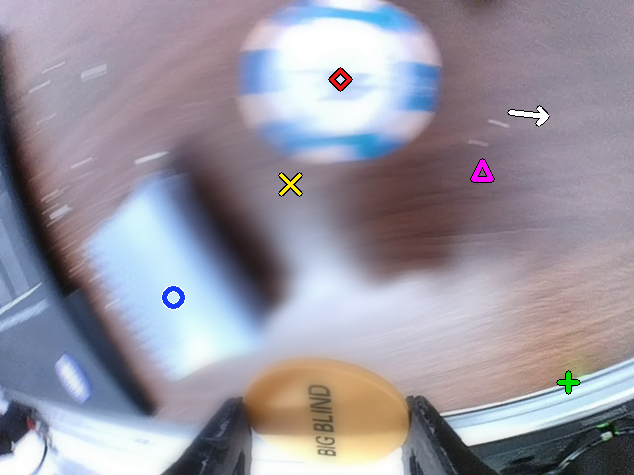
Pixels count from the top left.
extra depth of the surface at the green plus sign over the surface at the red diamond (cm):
7.1
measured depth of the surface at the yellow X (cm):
13.9
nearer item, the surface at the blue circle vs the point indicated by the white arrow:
point indicated by the white arrow
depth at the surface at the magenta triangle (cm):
11.9
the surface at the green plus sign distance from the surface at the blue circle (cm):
20.6
